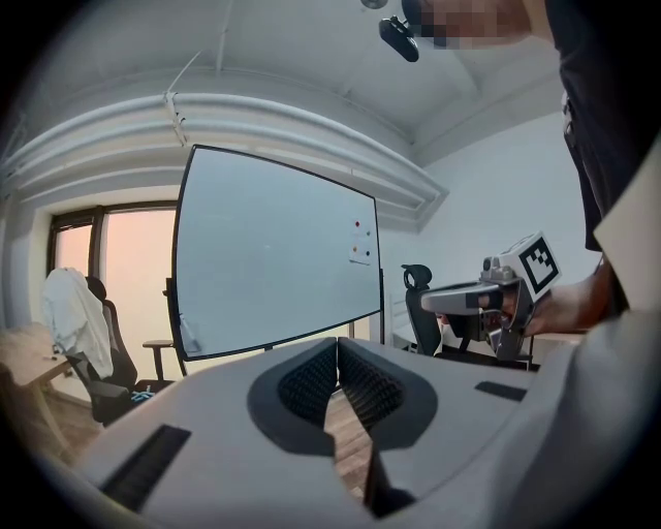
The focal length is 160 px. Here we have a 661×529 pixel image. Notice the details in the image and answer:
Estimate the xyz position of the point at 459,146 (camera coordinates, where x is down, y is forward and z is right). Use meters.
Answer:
(-1.415, 1.311, 1.524)

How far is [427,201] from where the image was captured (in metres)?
1.817

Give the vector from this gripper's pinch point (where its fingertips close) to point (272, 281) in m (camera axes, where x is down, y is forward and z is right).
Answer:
(0.031, 0.550, -0.280)

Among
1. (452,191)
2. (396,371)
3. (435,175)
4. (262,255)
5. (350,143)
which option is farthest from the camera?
(435,175)

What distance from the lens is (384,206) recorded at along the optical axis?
5.527 ft

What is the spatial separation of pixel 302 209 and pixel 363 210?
1.611 ft

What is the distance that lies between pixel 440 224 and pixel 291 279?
188.9 centimetres

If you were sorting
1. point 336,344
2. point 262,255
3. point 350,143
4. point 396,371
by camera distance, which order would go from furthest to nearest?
point 350,143
point 262,255
point 336,344
point 396,371

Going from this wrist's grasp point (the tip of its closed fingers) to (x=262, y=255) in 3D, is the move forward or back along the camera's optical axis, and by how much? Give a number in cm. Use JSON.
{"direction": "forward", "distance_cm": 53.1}

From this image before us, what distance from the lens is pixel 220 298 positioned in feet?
1.713

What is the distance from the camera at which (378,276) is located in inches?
44.63

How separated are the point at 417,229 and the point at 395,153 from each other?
124.8 centimetres

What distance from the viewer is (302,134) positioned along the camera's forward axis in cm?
90.3

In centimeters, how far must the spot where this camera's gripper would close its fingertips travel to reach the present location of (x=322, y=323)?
75.4

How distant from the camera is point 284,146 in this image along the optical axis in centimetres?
89.4

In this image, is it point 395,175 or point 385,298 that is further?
point 385,298

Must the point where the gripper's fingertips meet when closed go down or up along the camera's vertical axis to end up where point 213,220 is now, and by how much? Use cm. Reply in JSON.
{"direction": "up", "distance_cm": 22.0}

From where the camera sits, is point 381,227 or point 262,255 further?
point 381,227

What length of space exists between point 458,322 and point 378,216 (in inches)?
62.07

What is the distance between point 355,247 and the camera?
3.286 feet

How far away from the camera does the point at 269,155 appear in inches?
37.57

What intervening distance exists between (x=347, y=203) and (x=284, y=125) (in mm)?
682

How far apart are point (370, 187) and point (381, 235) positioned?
0.509m

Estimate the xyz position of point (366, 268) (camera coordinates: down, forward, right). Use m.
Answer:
(0.038, 1.053, 0.224)

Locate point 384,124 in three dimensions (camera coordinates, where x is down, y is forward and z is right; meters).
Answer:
(-1.910, 1.673, 0.707)

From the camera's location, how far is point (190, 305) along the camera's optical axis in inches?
17.68

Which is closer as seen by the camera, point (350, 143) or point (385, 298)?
point (350, 143)
